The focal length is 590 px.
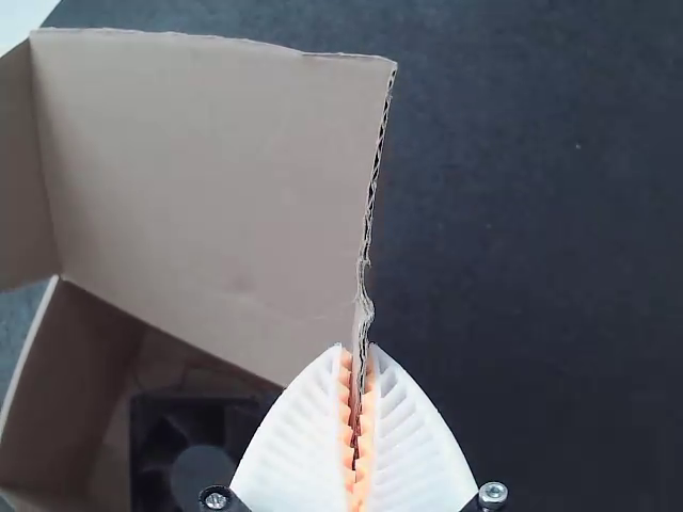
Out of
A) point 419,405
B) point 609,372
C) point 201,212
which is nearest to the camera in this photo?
point 419,405

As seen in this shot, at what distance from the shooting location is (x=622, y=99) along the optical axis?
0.33 m

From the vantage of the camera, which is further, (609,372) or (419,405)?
(609,372)

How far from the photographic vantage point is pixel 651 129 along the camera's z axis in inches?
12.68

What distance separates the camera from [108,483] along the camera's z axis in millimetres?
316

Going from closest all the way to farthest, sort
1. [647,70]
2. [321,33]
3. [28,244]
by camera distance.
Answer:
[28,244] < [647,70] < [321,33]

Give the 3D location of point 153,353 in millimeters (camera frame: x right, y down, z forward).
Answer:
(-120, 52, 340)

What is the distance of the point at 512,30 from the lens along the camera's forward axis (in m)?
0.37

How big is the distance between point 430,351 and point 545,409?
0.229 feet

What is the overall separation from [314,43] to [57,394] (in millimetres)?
301

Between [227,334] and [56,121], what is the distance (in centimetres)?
11.2

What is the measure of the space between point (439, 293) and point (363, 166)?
0.17m

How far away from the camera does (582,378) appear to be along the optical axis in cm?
28.2

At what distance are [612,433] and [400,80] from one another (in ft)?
0.85

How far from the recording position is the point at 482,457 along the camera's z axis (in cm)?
28.0

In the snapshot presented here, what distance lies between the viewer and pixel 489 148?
0.34 meters

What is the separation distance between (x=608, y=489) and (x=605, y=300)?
104 millimetres

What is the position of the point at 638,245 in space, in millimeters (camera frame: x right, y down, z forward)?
(165, -13, 299)

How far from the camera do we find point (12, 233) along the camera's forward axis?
217 mm

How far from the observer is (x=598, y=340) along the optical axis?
0.29 metres

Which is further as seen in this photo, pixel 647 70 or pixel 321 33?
pixel 321 33

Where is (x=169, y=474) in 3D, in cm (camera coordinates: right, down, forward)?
(-10.2, 11.7, 30.2)

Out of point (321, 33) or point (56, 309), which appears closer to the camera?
point (56, 309)
